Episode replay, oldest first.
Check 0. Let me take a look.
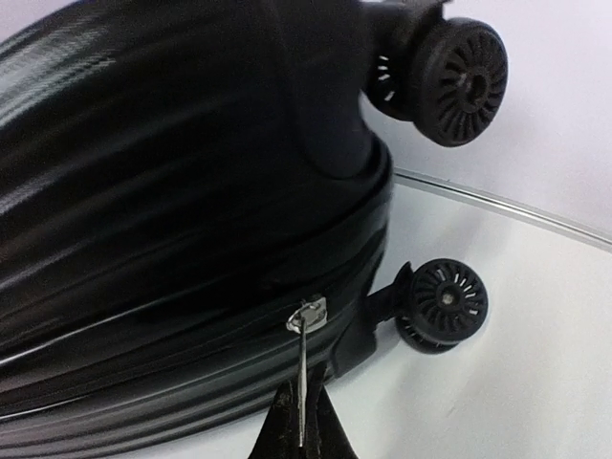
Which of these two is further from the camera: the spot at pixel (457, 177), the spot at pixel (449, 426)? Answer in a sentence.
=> The spot at pixel (457, 177) is the farther one.
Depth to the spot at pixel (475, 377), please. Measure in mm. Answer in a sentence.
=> It's roughly 173 millimeters from the lens.
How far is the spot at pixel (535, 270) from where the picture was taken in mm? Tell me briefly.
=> Looks like 222 millimeters.
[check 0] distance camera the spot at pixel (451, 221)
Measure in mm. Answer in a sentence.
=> The spot at pixel (451, 221) sits about 286 millimeters away.
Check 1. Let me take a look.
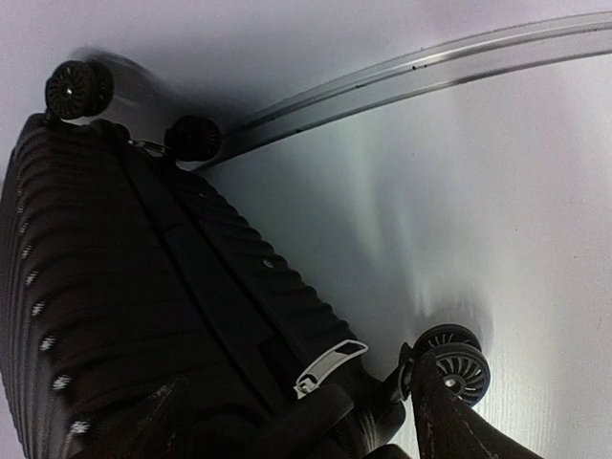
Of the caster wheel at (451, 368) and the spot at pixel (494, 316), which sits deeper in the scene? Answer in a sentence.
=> The spot at pixel (494, 316) sits farther back.
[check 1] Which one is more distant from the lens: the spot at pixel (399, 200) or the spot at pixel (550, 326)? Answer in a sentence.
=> The spot at pixel (399, 200) is deeper.
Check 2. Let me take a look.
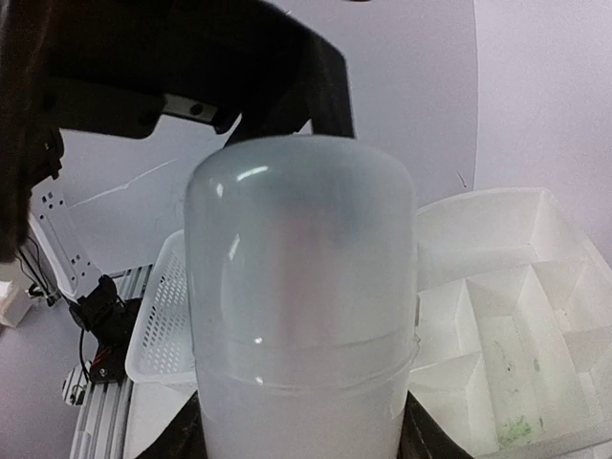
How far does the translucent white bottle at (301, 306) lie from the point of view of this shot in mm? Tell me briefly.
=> 52 millimeters.
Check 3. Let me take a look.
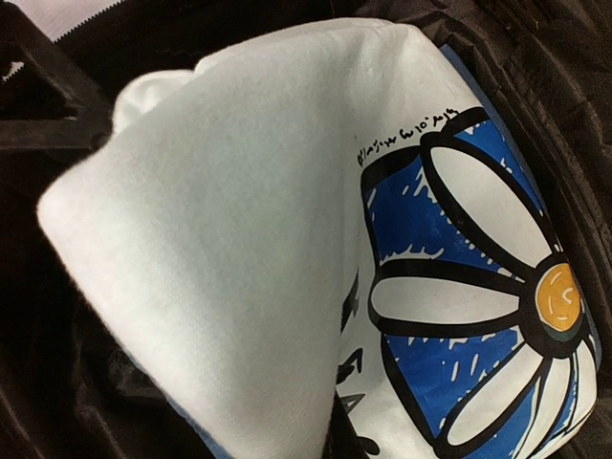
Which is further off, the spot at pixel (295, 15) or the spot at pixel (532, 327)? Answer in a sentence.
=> I'd go with the spot at pixel (295, 15).
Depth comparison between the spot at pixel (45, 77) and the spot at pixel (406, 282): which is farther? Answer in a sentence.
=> The more distant is the spot at pixel (406, 282).
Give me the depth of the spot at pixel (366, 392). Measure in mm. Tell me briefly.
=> Depth: 137 millimeters.
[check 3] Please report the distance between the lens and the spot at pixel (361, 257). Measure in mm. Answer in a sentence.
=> I'd estimate 144 millimeters.
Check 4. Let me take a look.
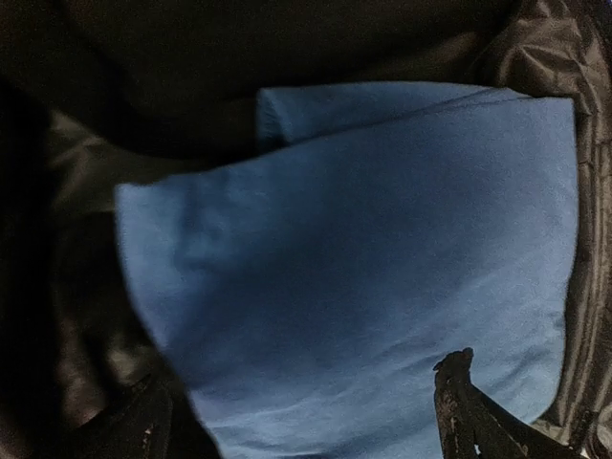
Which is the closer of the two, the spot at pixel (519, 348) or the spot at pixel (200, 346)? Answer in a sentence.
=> The spot at pixel (200, 346) is nearer.
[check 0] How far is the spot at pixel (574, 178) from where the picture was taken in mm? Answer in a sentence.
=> It's 231 millimeters away.
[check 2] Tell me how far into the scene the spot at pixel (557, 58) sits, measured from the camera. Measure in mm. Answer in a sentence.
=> It's 342 millimeters away.
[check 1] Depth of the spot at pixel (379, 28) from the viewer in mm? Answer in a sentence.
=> The spot at pixel (379, 28) sits about 229 millimeters away.
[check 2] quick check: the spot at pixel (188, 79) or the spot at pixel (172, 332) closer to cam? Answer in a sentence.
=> It looks like the spot at pixel (188, 79) is nearer.
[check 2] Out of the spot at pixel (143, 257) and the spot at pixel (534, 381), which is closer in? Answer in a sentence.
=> The spot at pixel (534, 381) is the nearer one.
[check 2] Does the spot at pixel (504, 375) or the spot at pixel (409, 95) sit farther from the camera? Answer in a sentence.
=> The spot at pixel (409, 95) sits farther back.
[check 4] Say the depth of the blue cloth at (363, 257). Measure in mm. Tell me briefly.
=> 109 millimeters from the camera.
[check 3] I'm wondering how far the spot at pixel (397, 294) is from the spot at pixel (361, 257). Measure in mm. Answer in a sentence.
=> I'd say 23 millimeters.
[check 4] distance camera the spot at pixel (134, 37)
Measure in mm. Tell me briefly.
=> Maybe 77 millimeters.
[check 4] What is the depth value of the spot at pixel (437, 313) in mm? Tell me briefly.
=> 134 millimeters, roughly.
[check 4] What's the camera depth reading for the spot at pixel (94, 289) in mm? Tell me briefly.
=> Depth: 116 millimeters.
